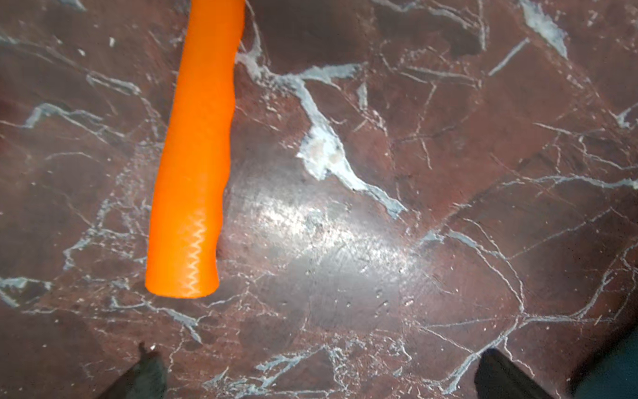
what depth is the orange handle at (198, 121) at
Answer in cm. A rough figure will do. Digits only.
12

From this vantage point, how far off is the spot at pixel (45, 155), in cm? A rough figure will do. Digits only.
13

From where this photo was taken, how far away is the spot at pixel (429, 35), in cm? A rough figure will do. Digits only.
13

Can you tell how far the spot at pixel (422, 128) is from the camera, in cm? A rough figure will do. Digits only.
15

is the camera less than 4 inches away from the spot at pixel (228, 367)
No.

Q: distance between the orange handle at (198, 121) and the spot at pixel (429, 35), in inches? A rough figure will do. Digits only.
4

